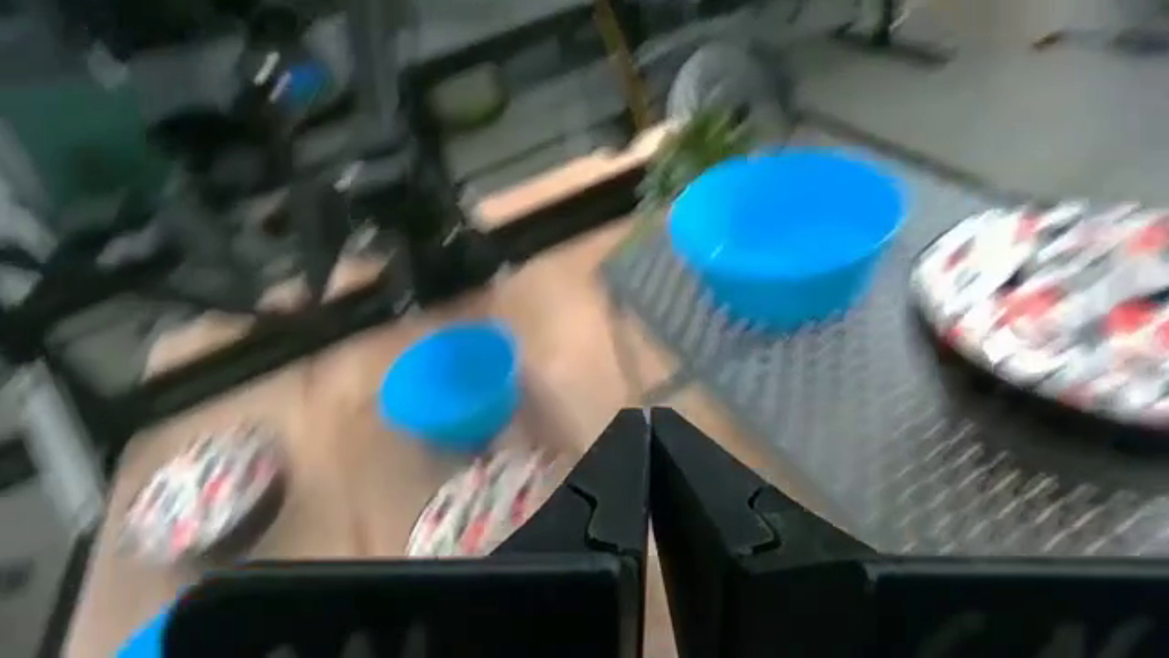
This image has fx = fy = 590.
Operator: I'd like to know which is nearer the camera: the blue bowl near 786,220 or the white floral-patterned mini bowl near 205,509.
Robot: The blue bowl sits closer.
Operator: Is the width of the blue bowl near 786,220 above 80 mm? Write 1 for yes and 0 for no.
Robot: 1
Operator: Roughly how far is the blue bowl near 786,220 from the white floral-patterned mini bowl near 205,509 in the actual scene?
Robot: About 49.8 cm, straight-line.
